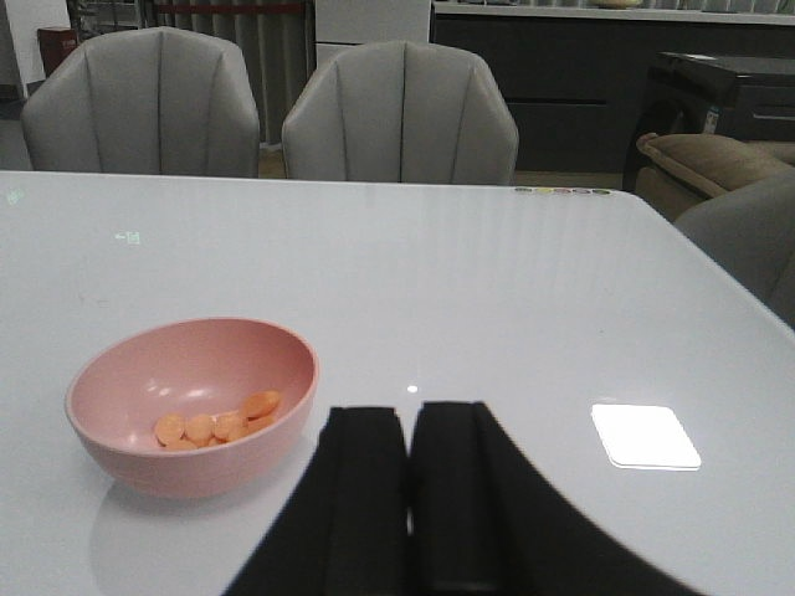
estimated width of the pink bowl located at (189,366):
124 millimeters
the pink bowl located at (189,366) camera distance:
401 millimeters
